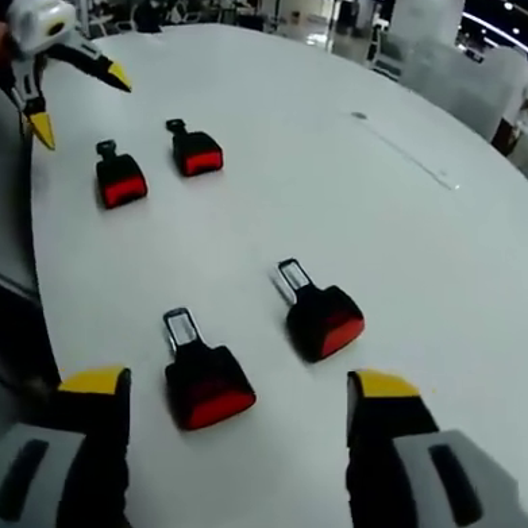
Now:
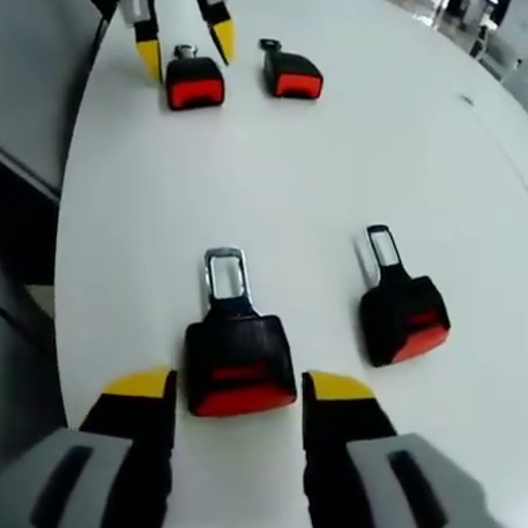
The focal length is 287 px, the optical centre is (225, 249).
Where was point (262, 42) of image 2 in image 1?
[168, 124]
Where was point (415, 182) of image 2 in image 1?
[315, 213]
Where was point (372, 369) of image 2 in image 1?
[310, 366]
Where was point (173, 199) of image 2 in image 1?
[127, 281]
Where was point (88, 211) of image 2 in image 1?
[65, 304]
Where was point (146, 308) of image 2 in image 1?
[129, 365]
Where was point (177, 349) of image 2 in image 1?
[161, 385]
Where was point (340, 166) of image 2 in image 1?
[249, 221]
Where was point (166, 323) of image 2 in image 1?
[147, 372]
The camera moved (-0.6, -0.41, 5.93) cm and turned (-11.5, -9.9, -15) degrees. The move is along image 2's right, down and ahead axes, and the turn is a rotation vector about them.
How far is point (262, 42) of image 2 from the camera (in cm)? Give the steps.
Match in image 1: (168, 124)
Lens distortion: too large to triangulate
Estimated depth ≈ 30.8 cm
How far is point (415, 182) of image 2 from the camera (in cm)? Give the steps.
Match in image 1: (315, 213)
Lens distortion: too large to triangulate
Estimated depth ≈ 20.8 cm
